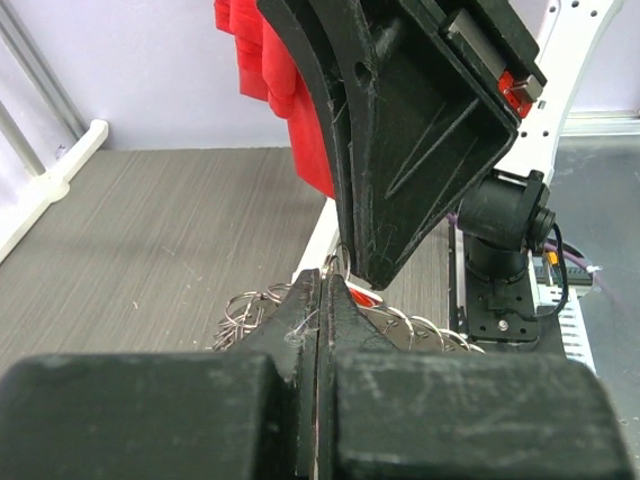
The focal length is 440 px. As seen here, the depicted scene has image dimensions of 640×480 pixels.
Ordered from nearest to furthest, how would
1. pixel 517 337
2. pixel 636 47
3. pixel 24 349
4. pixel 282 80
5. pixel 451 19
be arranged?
pixel 451 19
pixel 282 80
pixel 517 337
pixel 24 349
pixel 636 47

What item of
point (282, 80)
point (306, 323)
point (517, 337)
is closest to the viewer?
point (306, 323)

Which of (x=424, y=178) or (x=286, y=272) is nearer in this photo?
(x=424, y=178)

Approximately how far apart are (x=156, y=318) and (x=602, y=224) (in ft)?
1.863

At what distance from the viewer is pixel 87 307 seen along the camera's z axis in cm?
58.7

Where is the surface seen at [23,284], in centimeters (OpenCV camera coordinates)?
(-42.8, 6.5, 63.4)

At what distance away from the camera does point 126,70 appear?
770 millimetres

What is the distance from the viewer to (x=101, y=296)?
59.5 cm

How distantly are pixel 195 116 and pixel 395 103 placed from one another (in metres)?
0.741

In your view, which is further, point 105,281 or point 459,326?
point 105,281

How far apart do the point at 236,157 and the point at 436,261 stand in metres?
0.394

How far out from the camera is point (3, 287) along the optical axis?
2.089 feet

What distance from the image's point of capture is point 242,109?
2.592 feet

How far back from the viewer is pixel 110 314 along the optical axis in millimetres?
572

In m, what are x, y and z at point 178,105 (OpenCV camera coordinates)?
(-0.261, -0.249, 0.807)

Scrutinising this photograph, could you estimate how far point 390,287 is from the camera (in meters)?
0.531

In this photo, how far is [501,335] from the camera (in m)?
0.458

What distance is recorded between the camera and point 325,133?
178mm

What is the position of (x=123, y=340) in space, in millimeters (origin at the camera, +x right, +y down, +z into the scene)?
(-241, 123, 542)

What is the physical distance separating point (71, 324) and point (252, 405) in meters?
0.629

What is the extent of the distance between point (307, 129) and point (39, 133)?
24.98 inches

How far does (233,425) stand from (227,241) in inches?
23.85
